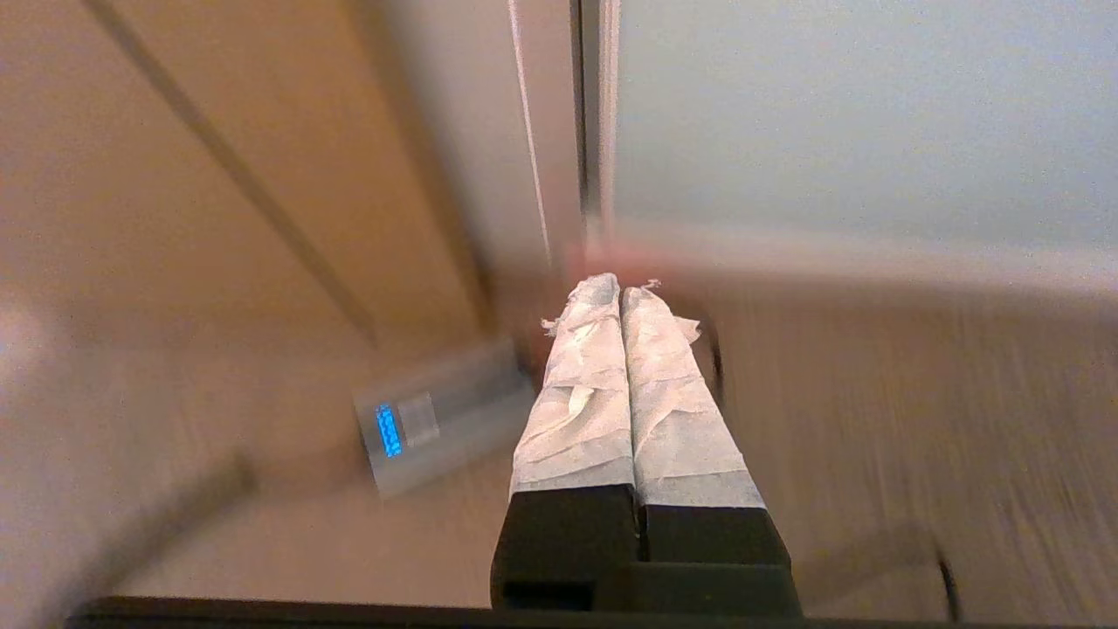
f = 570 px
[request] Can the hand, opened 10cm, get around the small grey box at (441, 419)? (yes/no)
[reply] No
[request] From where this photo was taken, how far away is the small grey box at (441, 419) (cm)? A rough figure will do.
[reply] Its depth is about 68cm.
